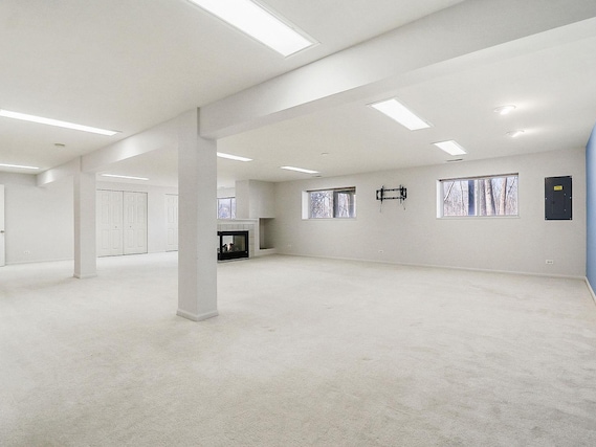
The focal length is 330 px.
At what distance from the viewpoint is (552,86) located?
3.59m

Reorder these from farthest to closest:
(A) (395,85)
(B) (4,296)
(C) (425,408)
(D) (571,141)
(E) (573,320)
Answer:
(D) (571,141) → (B) (4,296) → (E) (573,320) → (A) (395,85) → (C) (425,408)

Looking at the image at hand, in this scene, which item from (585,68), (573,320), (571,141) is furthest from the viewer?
(571,141)

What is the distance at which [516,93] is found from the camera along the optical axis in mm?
3763

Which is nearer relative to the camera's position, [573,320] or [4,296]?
[573,320]

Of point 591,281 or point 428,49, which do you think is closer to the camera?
point 428,49

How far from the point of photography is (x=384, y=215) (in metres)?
9.40

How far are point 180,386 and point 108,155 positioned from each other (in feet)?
17.2

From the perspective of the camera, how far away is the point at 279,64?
9.64 feet

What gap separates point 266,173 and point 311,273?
3.75m

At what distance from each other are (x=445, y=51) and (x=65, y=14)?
2548 mm

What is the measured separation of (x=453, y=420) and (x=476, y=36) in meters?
2.33

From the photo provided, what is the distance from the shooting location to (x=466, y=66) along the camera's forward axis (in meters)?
2.27

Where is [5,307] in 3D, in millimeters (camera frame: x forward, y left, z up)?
(4597, 4129, -1184)

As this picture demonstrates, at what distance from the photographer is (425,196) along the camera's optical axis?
28.4ft

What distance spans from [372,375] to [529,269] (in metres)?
6.39

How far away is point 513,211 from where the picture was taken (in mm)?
8684

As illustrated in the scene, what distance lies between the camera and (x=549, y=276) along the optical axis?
22.4 feet

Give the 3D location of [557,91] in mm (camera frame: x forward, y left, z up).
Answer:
(3732, -2907, 1477)

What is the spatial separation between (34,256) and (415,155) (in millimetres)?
11057

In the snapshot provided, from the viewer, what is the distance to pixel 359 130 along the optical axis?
5218 millimetres

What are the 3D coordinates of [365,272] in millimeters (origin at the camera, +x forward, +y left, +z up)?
(7601, -1540, -1132)

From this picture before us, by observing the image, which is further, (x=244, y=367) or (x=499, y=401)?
(x=244, y=367)
